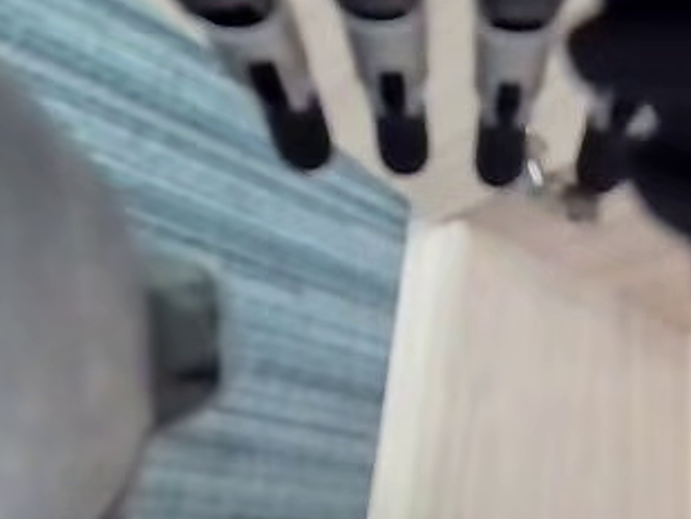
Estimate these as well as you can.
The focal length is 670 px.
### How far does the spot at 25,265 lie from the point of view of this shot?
About 0.07 m

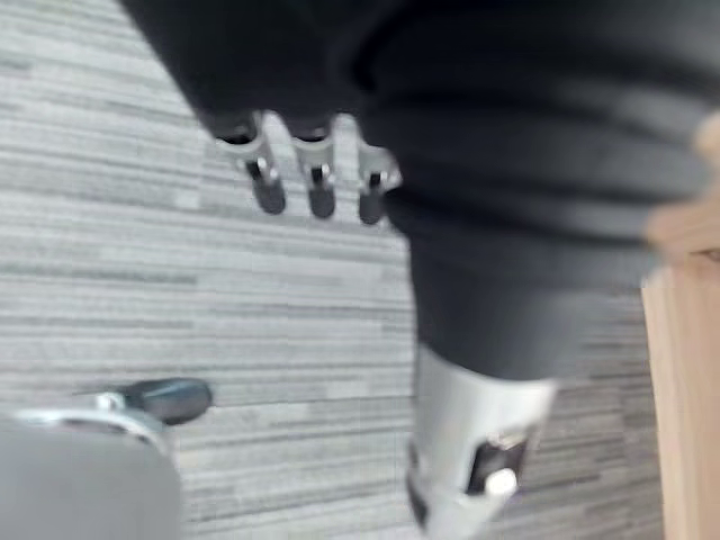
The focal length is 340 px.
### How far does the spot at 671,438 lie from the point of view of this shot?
About 0.84 m

